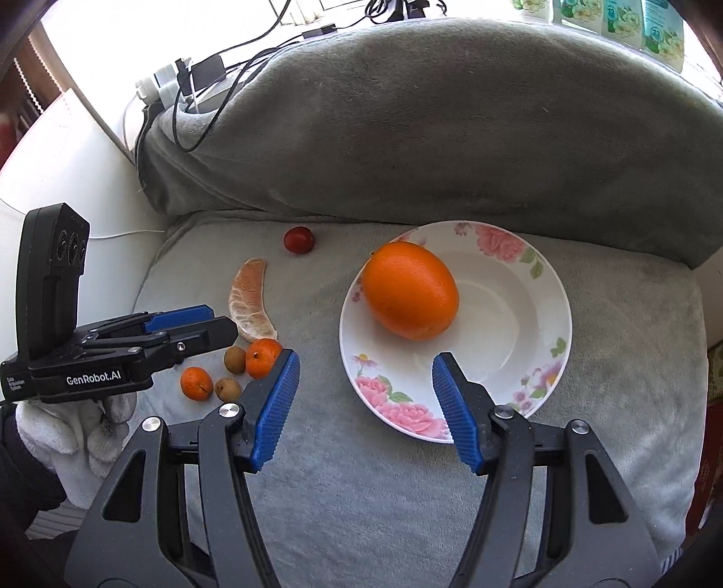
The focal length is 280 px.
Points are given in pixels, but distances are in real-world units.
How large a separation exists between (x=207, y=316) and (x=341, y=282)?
13.0 centimetres

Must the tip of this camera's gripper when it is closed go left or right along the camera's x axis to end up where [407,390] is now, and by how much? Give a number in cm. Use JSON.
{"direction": "right", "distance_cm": 3.2}

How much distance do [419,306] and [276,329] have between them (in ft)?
0.515

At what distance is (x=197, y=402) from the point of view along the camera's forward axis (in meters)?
0.252

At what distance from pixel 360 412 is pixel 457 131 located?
228 millimetres

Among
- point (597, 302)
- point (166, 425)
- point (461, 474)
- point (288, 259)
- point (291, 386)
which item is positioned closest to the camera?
point (166, 425)

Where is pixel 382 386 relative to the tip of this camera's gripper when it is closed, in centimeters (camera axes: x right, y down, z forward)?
(1.3, 3.6, 6.4)

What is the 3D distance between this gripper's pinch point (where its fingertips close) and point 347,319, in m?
0.093

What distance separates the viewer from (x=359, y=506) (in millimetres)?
165

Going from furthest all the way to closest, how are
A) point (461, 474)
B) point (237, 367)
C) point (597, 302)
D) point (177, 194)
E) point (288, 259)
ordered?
1. point (177, 194)
2. point (288, 259)
3. point (237, 367)
4. point (597, 302)
5. point (461, 474)

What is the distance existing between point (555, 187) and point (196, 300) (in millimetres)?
424

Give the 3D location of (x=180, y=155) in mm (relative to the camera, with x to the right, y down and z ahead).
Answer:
(-236, -168, 274)

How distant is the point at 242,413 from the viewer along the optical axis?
0.241 ft

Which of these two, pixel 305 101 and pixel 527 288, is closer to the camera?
pixel 305 101

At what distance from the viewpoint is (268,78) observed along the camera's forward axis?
0.522ft

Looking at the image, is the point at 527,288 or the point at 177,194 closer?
the point at 527,288

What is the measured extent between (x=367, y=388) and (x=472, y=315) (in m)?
0.104

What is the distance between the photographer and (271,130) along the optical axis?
0.203 m

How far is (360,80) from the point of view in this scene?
0.499ft

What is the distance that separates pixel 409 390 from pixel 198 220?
43.5cm

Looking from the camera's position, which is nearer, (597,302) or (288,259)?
(597,302)

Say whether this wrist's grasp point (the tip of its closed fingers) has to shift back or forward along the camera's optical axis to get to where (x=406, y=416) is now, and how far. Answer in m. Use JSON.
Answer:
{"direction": "forward", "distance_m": 0.045}

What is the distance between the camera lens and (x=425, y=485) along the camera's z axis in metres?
0.163

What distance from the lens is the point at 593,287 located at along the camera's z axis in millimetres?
190

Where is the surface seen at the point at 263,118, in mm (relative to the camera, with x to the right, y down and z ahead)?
(-83, -139, 191)

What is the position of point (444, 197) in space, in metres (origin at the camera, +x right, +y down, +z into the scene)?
(0.076, -0.082, 0.245)

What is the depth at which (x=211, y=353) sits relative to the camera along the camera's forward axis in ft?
0.921
